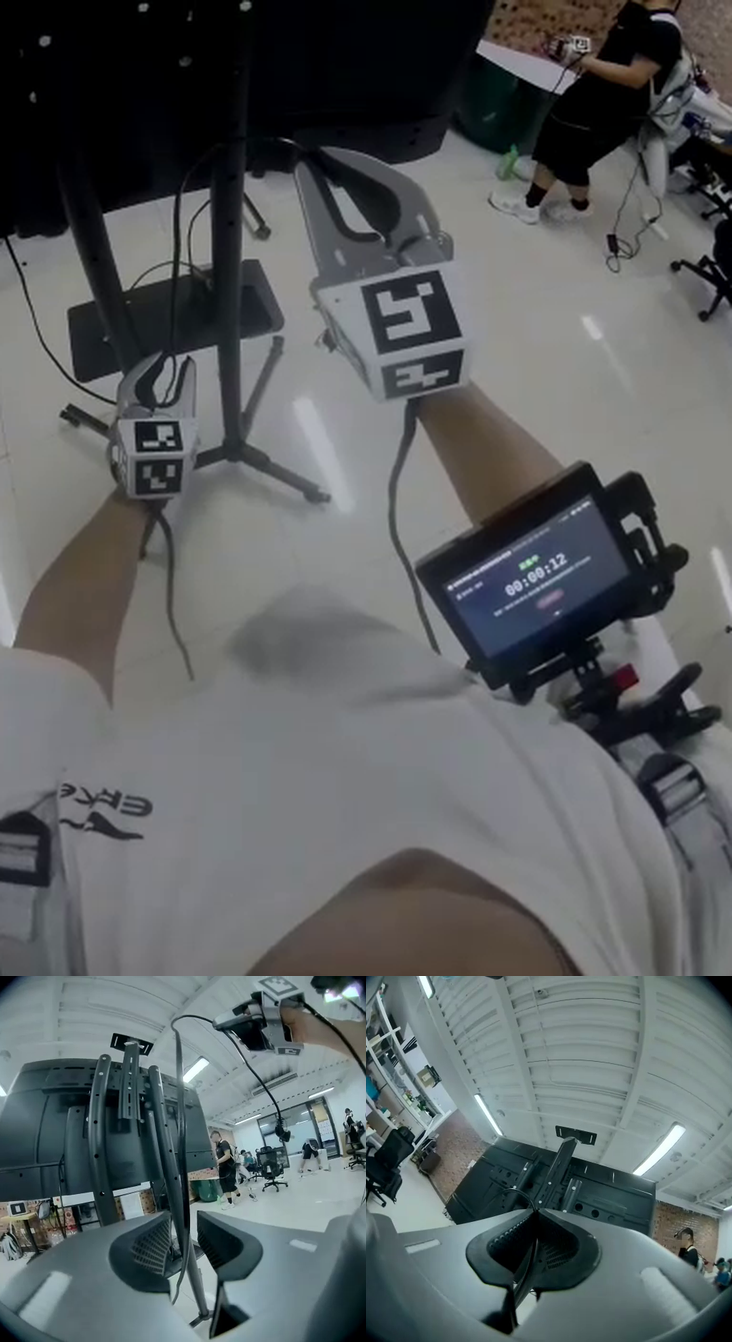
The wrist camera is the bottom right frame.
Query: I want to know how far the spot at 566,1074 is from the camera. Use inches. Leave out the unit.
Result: 49.5
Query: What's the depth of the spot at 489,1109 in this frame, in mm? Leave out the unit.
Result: 1918
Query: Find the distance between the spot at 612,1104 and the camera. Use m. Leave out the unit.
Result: 1.355
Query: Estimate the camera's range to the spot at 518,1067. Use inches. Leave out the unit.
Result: 47.3
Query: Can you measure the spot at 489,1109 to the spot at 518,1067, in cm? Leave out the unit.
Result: 111.9
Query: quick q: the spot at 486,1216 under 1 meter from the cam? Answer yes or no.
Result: yes
